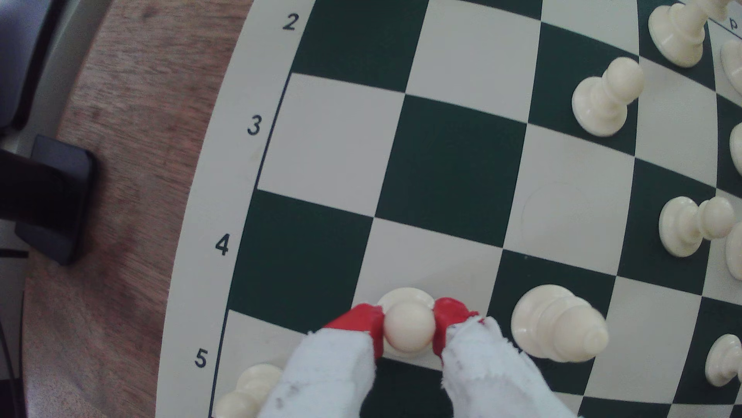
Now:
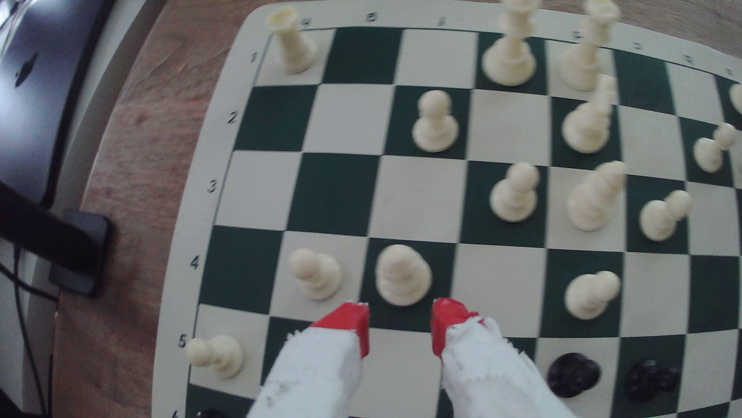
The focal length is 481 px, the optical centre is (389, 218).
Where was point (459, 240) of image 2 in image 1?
[617, 272]
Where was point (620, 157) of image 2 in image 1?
out of view
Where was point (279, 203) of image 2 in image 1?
[365, 171]
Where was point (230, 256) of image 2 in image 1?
[279, 243]
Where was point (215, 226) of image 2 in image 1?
[257, 192]
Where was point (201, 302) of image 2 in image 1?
[231, 307]
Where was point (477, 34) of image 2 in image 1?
out of view
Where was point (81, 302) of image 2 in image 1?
[55, 270]
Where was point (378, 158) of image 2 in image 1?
[524, 128]
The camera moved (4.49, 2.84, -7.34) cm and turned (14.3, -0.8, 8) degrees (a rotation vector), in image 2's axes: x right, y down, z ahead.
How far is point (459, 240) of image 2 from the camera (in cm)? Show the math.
Same point in image 1: (617, 272)
Lens distortion: too large to triangulate
Depth ~ 19.5 cm
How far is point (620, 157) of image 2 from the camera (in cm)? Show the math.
Same point in image 1: out of view, so can't triangulate
Depth ~ 19.7 cm
